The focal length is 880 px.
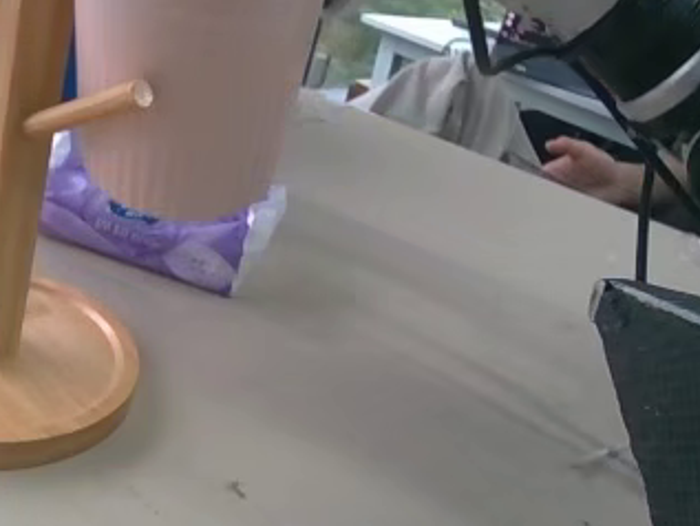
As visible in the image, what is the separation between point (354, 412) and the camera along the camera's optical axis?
0.385m

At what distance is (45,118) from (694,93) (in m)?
0.267

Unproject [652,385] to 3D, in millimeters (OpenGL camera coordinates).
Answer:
(31, -13, -96)

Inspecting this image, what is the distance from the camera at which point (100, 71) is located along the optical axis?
250mm

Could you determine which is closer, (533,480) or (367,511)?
(367,511)

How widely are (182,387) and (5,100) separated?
0.147 meters

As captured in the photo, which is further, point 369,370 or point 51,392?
point 369,370

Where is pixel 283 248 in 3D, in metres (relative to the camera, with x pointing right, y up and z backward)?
(-0.039, 0.008, -0.511)

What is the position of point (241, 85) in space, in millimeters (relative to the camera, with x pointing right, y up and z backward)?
(-32, 52, -252)

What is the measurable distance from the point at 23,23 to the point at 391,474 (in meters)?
0.219

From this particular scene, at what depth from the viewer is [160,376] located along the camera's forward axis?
1.183 feet

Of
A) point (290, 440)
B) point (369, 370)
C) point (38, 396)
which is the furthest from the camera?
point (369, 370)

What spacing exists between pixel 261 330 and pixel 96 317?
88 millimetres

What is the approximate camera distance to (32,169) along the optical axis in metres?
0.278

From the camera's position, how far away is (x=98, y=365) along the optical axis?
33.5 centimetres

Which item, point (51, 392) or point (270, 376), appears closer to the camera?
point (51, 392)

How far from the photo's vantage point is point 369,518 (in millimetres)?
324

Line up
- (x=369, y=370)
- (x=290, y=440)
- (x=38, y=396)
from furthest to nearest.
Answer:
(x=369, y=370) → (x=290, y=440) → (x=38, y=396)

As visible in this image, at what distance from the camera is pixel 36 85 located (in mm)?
262

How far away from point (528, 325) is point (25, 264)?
0.310 metres

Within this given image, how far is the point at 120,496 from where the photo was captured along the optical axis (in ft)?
0.948

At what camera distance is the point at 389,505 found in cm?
33.5

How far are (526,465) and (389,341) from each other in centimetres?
9.5
